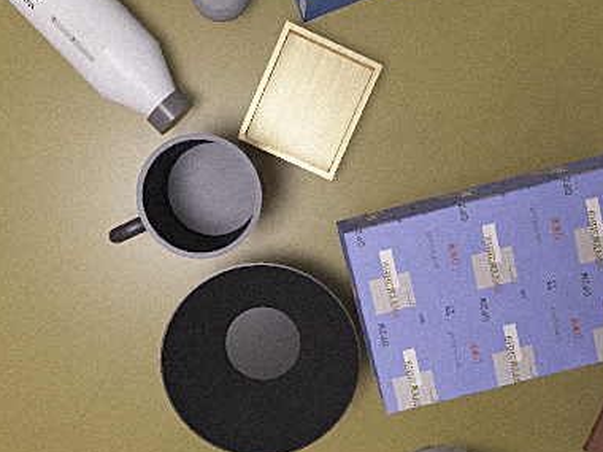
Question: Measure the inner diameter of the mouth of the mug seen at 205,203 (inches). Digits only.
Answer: 2.6

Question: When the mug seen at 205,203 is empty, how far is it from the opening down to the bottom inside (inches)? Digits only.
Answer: 3.5

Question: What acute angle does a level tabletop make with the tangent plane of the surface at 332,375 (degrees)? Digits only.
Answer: 52

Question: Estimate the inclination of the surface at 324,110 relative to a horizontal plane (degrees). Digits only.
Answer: 0

